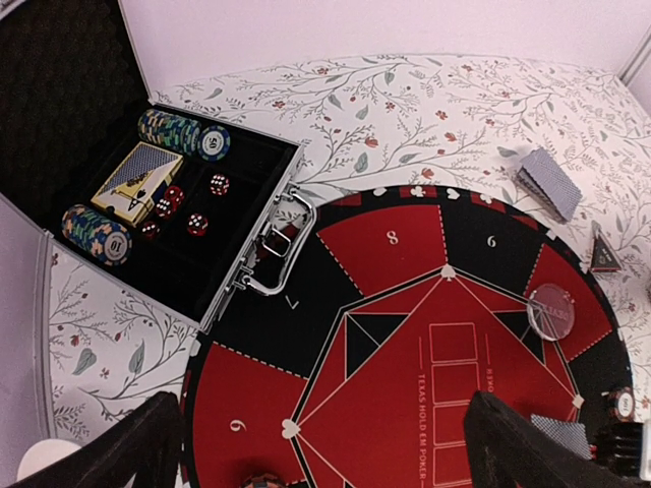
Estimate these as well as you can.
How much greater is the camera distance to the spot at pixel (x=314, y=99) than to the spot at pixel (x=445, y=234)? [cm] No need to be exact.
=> 8
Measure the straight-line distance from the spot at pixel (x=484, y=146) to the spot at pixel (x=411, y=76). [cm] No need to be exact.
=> 15
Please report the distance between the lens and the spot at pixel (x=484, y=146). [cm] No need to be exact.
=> 40
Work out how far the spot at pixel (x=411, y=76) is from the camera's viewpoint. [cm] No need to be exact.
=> 45
